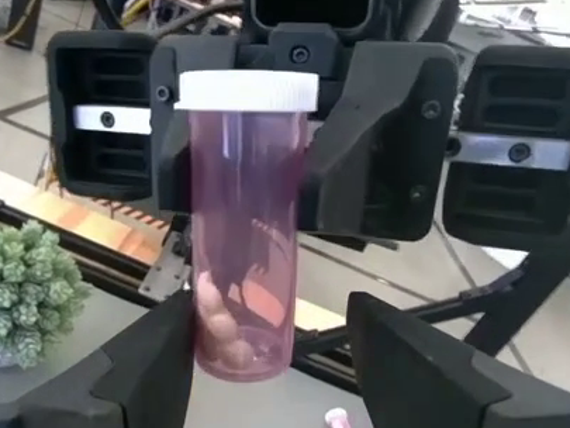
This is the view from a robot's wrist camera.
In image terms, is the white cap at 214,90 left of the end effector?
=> Yes
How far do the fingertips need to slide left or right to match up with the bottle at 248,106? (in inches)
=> Something like 0.3 in to the left.
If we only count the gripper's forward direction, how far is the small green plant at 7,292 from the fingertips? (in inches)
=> That'd be 10.0 in.
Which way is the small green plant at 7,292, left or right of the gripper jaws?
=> For the small green plant at 7,292, it's left.
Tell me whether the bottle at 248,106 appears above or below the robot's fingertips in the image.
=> In the image, the bottle at 248,106 is above the robot's fingertips.
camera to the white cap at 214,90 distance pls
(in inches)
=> I'd say 3.2 in.
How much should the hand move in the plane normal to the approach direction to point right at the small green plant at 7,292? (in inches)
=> It's 8.1 in to the left and 5.0 in down in the gripper's frame.
